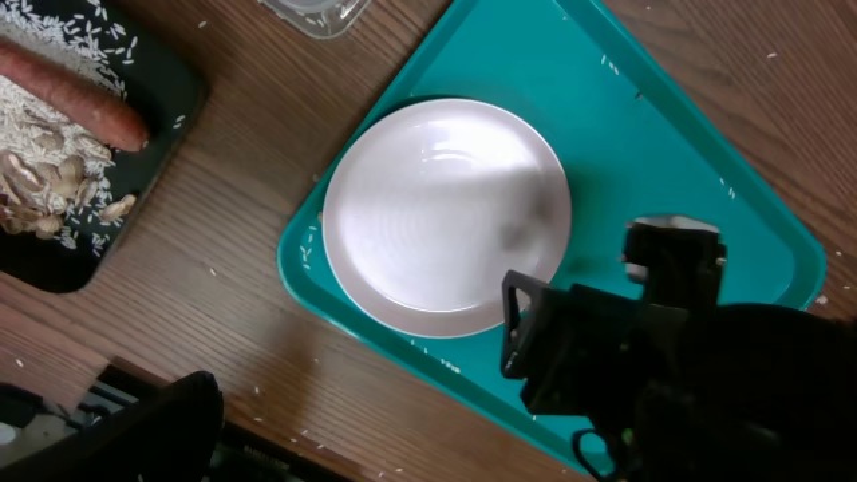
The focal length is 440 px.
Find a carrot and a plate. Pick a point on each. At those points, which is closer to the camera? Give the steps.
Carrot: pixel (87, 105), depth: about 25.8 cm
Plate: pixel (447, 201), depth: about 33.4 cm
Depths: 25.8 < 33.4
Closer to the camera: carrot
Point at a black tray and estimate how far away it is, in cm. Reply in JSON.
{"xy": [165, 86], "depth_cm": 28.2}
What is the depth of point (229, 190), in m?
0.32
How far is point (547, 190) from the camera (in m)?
0.34
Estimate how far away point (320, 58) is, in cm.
29.4
